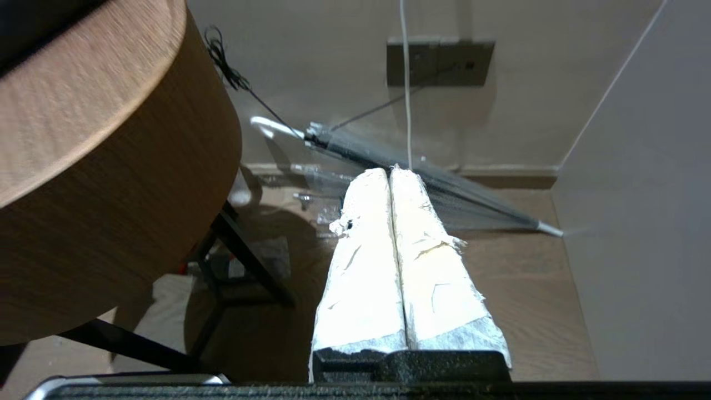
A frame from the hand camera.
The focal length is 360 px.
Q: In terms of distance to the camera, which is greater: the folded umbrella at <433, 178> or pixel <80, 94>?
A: the folded umbrella at <433, 178>
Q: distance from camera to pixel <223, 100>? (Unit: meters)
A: ~0.40 m
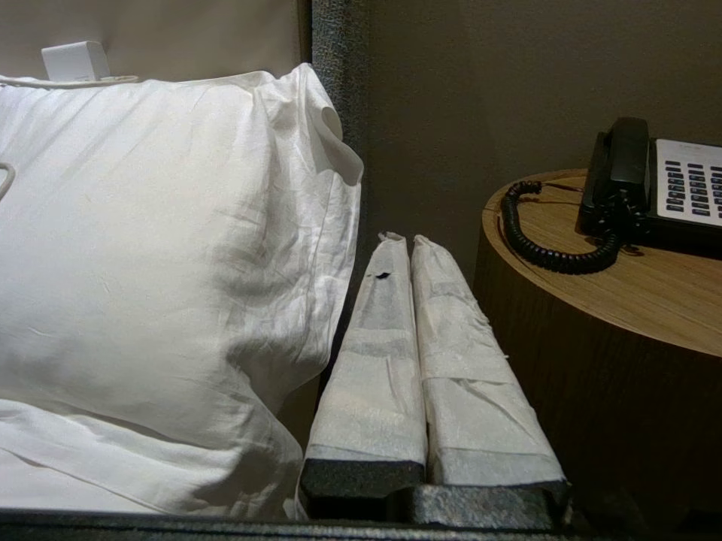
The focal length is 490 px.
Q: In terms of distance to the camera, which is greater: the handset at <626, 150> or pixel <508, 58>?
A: pixel <508, 58>
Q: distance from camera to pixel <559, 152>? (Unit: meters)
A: ~0.76 m
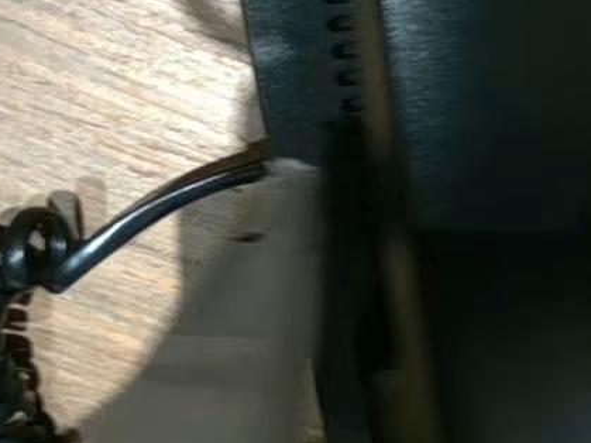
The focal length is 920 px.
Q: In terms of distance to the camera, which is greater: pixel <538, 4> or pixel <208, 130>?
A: pixel <208, 130>
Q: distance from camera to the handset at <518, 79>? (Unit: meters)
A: ~0.09 m
